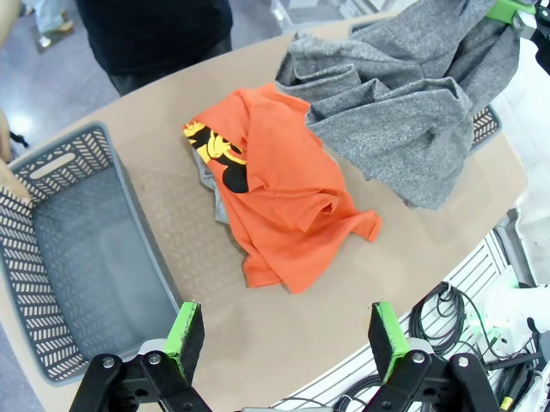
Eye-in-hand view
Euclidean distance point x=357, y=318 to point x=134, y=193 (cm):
41.2
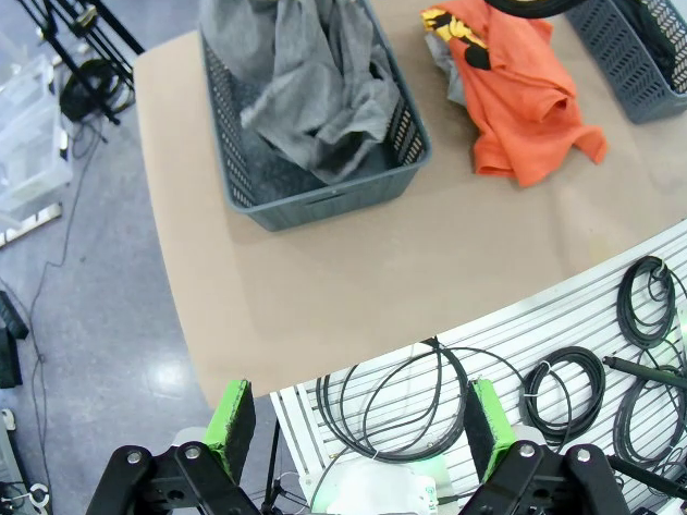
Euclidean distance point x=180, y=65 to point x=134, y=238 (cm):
107.0
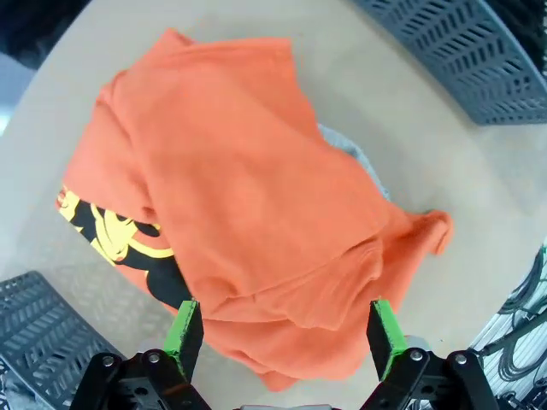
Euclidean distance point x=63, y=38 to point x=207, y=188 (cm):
25.4
